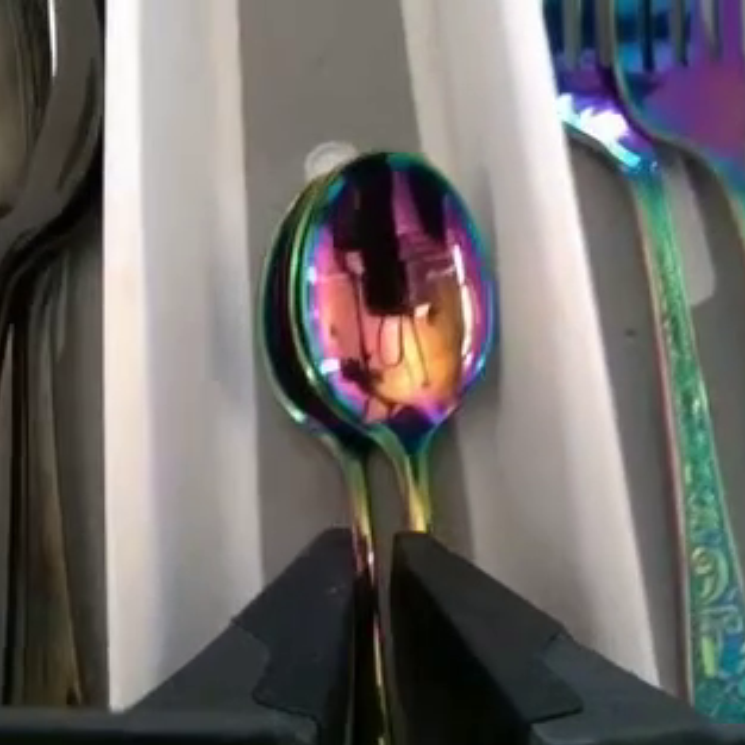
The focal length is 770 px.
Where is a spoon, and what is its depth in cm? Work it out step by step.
Pixel: (393, 296)
Endpoints: (391, 153), (391, 460)
Size in pixels = 460 - 153 = 307 px
Actual size ≈ 4.6 cm
Depth = focal length × actual size / size in pixels = 770 × 4.6 / 307 = 11.5 cm
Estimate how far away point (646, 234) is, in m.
0.14
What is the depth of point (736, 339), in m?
0.13
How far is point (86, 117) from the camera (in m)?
0.14
